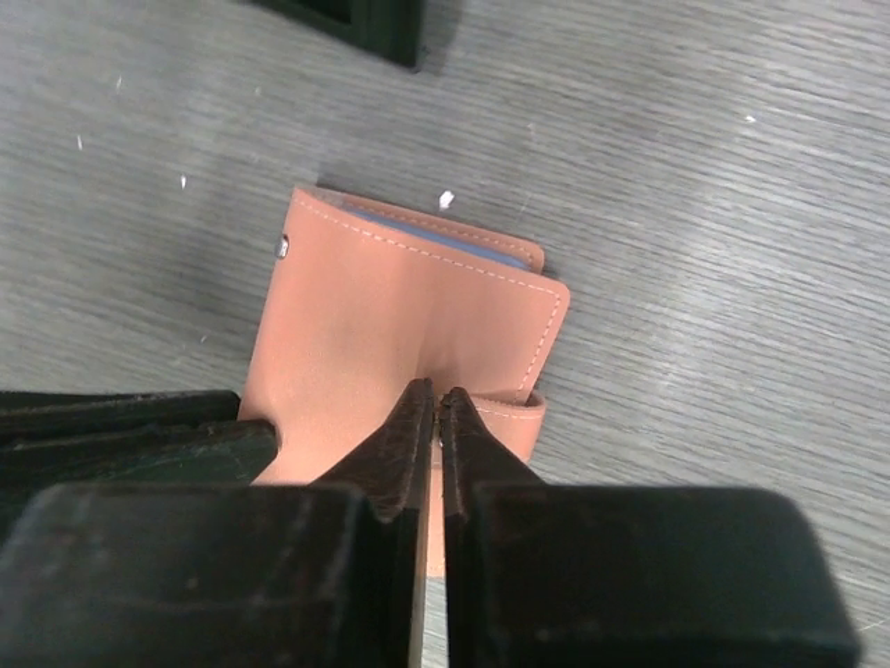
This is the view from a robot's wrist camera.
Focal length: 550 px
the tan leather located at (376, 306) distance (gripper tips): 1.2 in.
